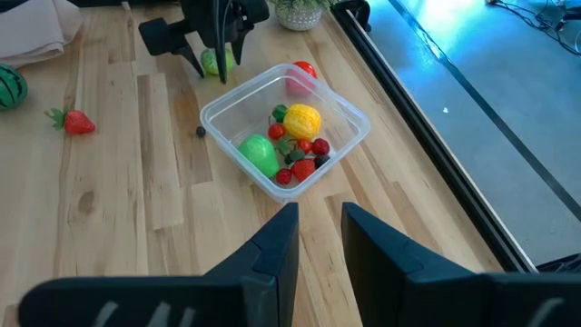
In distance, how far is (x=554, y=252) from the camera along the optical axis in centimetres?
143.4

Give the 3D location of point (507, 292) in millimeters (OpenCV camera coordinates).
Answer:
(26, 15, 35)

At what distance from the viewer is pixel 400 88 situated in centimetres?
52.3

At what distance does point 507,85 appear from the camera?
214.5 cm

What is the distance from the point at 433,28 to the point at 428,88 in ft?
2.65

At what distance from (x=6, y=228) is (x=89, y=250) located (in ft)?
0.33

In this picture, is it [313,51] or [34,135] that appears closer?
[34,135]

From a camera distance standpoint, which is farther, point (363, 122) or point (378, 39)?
point (378, 39)

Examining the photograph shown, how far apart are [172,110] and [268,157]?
0.20 metres

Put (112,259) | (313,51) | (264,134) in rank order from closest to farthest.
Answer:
(112,259) < (264,134) < (313,51)

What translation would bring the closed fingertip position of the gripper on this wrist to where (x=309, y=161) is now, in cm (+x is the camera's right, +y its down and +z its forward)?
(1.2, -2.4, 28.5)

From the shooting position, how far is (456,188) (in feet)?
1.40

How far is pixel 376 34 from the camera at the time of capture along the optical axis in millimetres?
2334

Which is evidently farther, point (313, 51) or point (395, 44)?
point (395, 44)

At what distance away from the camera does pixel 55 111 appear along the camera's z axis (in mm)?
421

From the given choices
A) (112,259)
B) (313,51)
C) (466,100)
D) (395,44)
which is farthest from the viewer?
(395,44)

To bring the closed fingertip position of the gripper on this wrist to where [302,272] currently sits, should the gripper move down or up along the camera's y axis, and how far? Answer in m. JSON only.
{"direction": "down", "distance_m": 0.107}

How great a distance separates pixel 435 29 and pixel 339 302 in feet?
9.05

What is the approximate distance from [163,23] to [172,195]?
250mm

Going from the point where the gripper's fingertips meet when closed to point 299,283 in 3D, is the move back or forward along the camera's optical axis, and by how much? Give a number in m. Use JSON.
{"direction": "forward", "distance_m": 0.229}

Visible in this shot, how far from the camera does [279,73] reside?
44.4cm

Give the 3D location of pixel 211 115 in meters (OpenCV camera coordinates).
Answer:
(-0.105, -0.064, 0.384)

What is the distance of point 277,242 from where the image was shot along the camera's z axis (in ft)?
0.24

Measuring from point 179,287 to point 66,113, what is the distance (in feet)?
1.58

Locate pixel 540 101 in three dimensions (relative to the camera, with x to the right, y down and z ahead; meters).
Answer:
(1.776, -0.457, 2.081)

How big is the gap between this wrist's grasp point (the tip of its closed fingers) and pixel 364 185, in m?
0.33

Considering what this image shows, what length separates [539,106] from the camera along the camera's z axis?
2048mm
